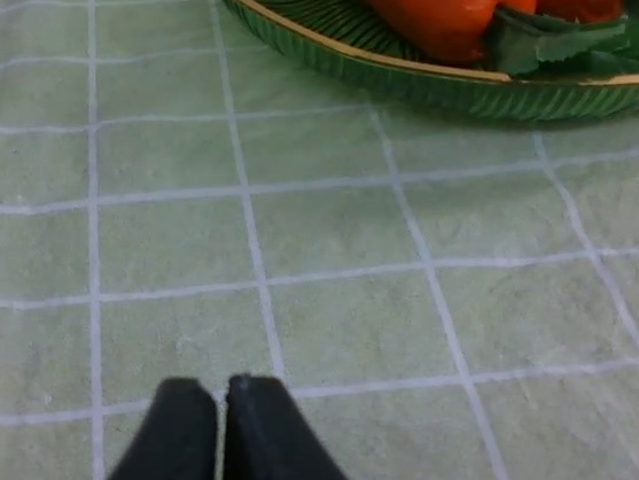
How far back from the lens is the surface at (612, 239)? [inches] Tell me briefly.
Answer:
I'd say 12.6 in.
Pick the farther one: the surface at (560, 74) or the surface at (606, 425). Tell me briefly.
Answer:
The surface at (560, 74), I'd say.
Need depth of the surface at (169, 302) from the camera. [inches] Tell me briefly.
Answer:
Around 11.5 in.
I want to know how far the surface at (429, 237) is from the camera. [inches] Tell me briefly.
Answer:
Roughly 12.4 in.
The surface at (631, 328) or the surface at (224, 110), farther from camera? Tell me briefly.
Answer:
The surface at (224, 110).
Tell me how far it is between the surface at (224, 110) and the surface at (429, 237). [inches] Tell me briefly.
Answer:
Looks like 3.4 in.
